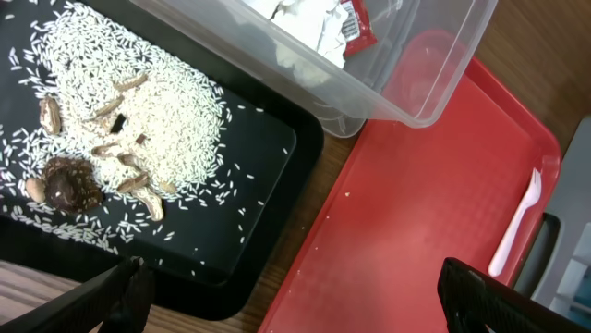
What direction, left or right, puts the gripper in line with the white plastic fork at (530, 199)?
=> right
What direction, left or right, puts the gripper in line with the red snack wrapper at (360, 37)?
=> right
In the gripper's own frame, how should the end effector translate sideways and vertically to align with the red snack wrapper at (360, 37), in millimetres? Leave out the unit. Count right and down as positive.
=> (62, -58)
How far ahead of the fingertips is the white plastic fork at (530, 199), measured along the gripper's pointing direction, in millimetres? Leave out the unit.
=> 271
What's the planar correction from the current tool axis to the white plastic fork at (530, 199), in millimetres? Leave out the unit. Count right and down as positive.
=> (315, 142)
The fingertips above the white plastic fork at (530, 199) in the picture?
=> no
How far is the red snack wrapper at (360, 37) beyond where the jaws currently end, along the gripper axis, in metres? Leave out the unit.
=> 0.242
